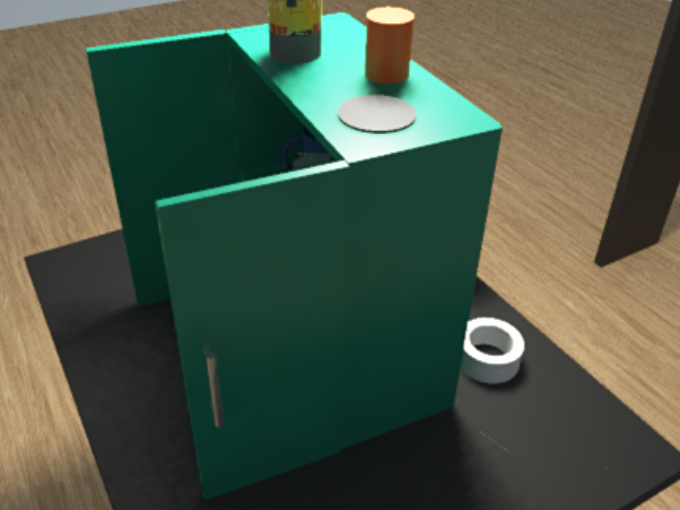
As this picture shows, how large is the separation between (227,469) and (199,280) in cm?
34.8

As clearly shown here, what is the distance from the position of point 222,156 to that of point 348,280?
0.441m

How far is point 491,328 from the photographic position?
4.097 ft

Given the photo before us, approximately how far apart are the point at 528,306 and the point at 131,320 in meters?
1.751

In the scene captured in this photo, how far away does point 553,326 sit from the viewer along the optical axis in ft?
8.470

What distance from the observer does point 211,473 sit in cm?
98.2

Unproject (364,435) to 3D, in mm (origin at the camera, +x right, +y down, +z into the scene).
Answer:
(38, 278, 1095)

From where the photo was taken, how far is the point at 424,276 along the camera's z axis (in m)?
0.940

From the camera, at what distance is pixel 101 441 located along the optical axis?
1090mm

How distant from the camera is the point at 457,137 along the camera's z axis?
2.702 ft

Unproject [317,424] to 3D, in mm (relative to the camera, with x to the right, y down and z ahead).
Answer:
(-33, 243, 1017)

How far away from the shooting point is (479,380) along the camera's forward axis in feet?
3.951

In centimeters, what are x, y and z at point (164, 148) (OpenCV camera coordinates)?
(-29.2, -17.7, 115.7)

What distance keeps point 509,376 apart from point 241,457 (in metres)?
0.482

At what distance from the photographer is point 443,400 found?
113.6 centimetres

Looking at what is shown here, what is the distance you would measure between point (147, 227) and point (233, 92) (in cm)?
29.1

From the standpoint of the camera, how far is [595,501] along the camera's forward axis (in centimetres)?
103.1

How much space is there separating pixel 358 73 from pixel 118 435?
664 millimetres
